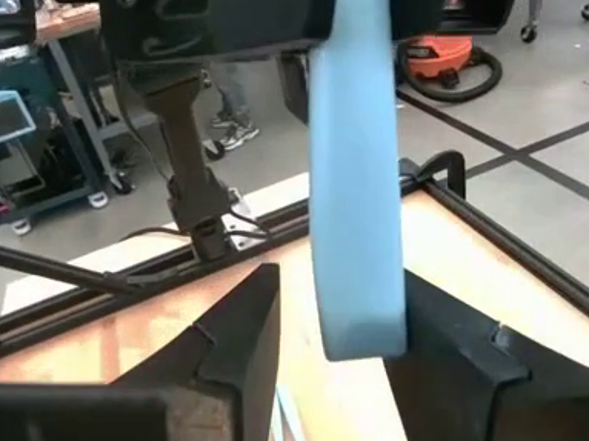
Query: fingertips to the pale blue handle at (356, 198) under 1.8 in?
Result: yes
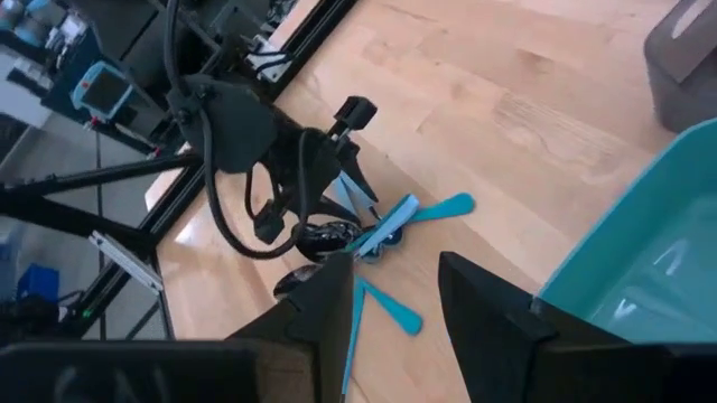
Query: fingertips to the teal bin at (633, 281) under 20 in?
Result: yes
